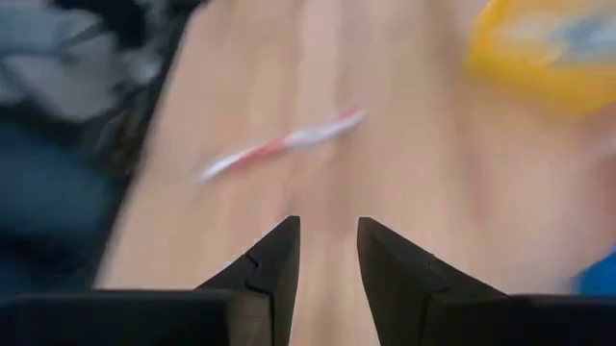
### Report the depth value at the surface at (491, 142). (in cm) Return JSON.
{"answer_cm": 30.5}

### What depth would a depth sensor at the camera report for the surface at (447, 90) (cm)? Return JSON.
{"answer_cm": 33.7}

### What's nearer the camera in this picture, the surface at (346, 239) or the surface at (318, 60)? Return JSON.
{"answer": "surface at (346, 239)"}

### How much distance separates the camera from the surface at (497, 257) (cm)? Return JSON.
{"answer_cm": 25.7}

